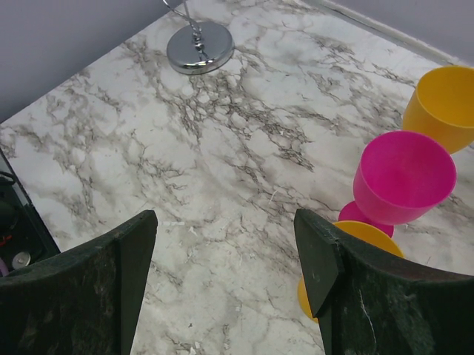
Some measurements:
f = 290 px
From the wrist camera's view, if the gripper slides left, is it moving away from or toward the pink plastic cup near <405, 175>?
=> Away from
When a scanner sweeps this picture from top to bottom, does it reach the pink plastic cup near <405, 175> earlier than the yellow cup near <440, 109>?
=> No
